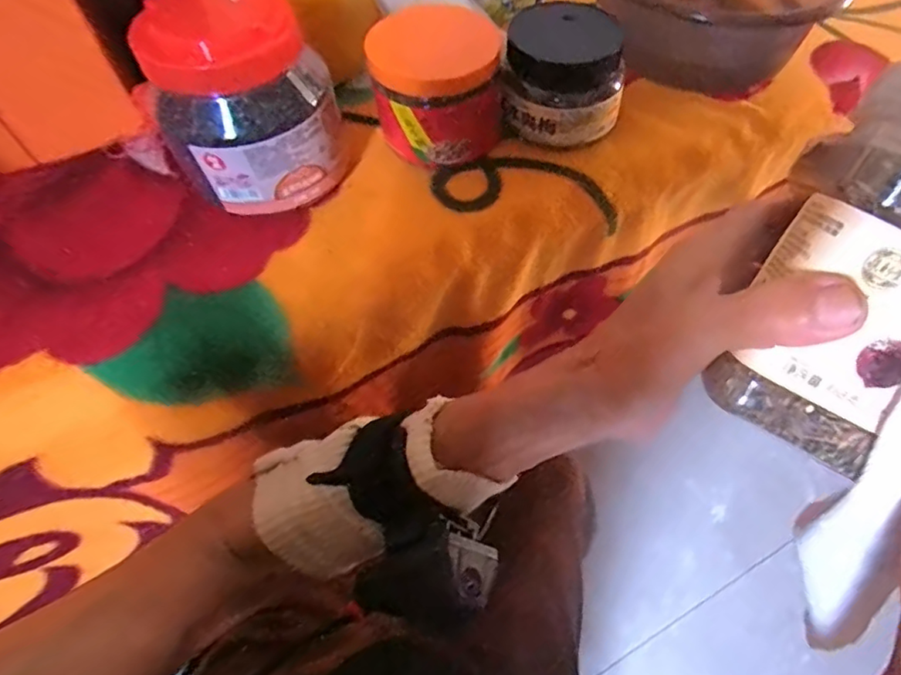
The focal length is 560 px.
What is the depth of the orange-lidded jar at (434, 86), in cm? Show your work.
Edges: (433, 4), (433, 168)
Actual span ≈ 13.0 cm
Span in the image = 168 - 4 = 164 px
Depth = focal length × actual span / span in the image = 560 × 13.0 / 164 = 44.4 cm
